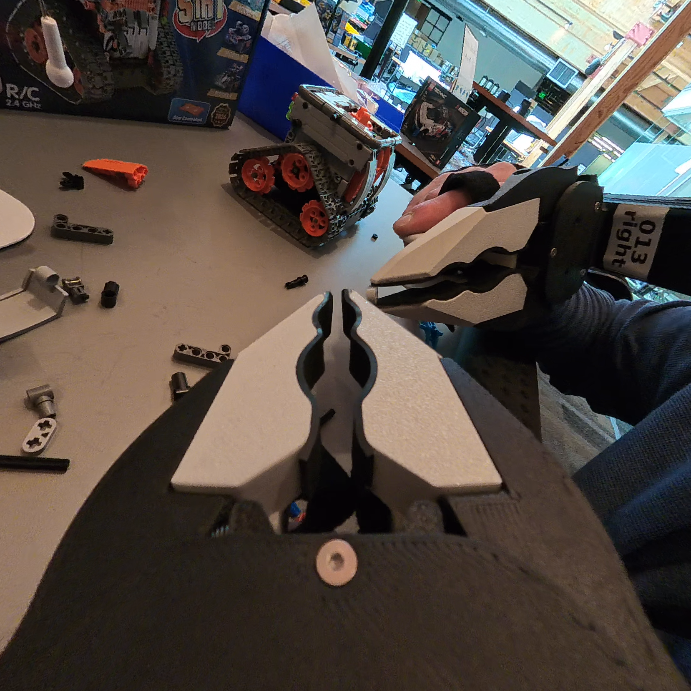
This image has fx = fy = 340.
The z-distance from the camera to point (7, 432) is 0.141 meters.
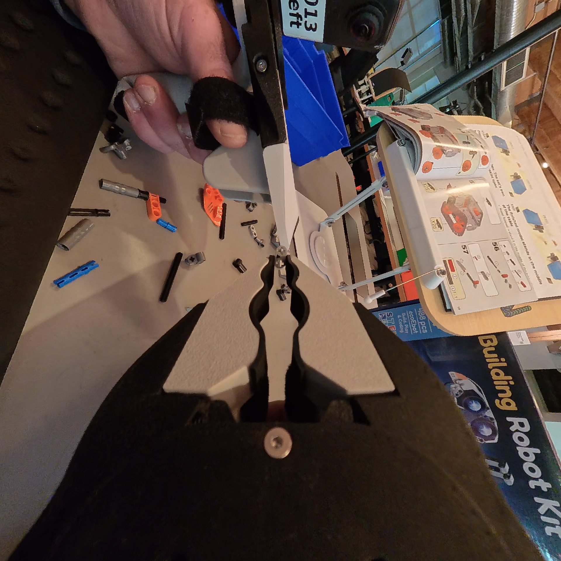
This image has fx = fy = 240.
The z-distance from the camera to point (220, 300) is 0.095 meters.
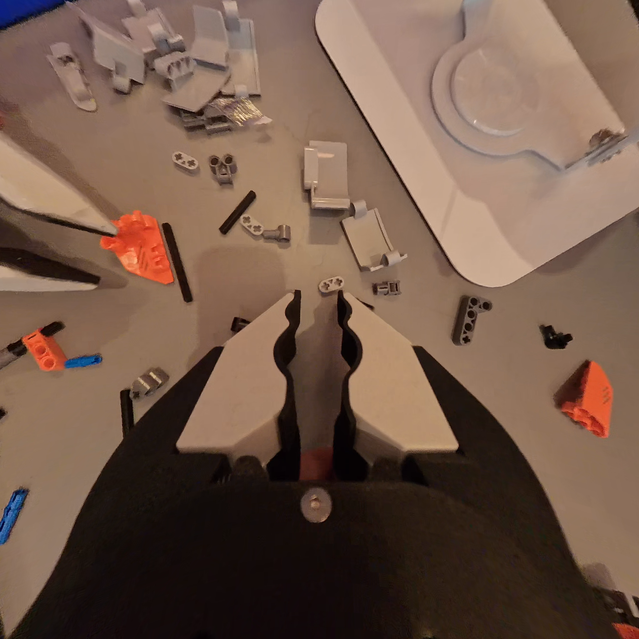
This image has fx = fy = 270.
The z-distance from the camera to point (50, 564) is 0.131 meters.
